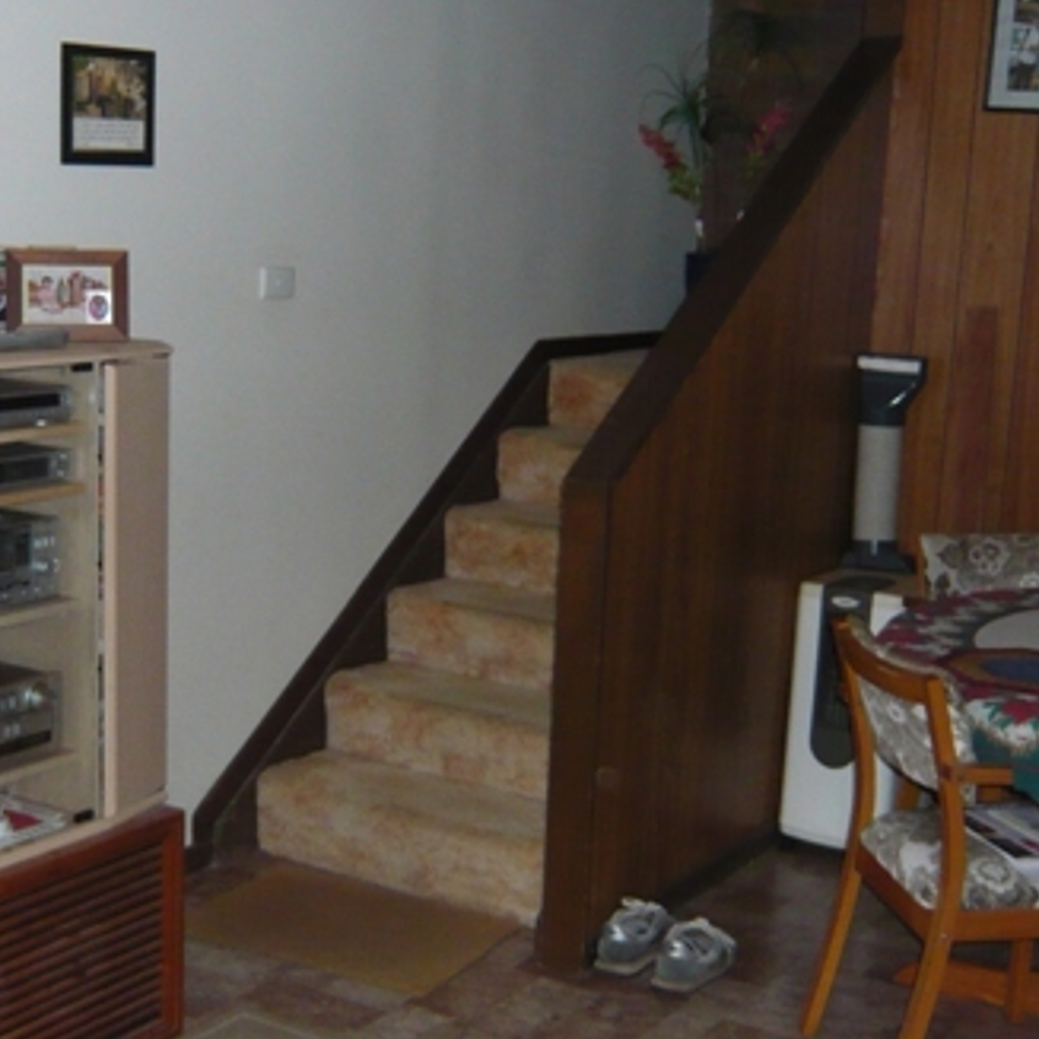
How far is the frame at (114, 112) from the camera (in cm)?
356.5
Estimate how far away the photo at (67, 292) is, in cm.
330.2
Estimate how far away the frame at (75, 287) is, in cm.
330.2
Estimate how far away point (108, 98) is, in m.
3.555
